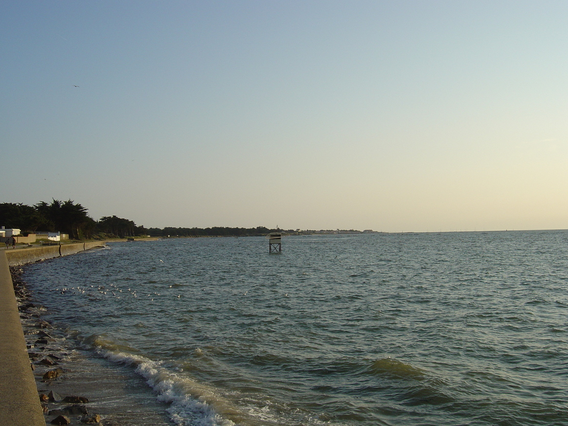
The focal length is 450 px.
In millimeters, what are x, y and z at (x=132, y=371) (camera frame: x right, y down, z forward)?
(-3799, 3976, 11264)

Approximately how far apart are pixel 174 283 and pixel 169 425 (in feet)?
81.3

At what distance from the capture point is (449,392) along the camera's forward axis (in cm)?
989

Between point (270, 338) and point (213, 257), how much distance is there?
5912 cm

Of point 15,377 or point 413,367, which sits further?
point 413,367

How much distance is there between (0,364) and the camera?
8.69 metres

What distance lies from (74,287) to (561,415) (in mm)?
28467

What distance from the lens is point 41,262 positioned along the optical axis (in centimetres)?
5567

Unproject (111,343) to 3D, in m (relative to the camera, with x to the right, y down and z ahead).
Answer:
(-5.44, 4.13, 14.21)

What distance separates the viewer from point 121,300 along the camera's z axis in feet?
78.9

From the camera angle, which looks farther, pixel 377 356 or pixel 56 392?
pixel 377 356

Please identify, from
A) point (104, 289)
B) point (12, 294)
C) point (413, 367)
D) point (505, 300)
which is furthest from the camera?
point (104, 289)

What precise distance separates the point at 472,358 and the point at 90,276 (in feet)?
111

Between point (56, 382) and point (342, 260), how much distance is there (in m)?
50.3

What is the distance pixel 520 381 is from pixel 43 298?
24.1 metres

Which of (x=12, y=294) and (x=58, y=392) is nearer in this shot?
(x=58, y=392)

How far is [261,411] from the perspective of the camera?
28.8ft

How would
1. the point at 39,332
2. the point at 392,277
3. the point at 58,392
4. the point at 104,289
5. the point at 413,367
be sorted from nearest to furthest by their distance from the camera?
the point at 58,392, the point at 413,367, the point at 39,332, the point at 104,289, the point at 392,277

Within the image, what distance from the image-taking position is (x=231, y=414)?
8.54 metres

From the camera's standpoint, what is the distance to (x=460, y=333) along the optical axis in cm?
1541

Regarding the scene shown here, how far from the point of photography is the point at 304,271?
42345 mm

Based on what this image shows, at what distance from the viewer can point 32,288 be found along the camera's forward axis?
2970cm

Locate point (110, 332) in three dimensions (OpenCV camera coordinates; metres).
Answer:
(-6.15, 4.25, 15.91)
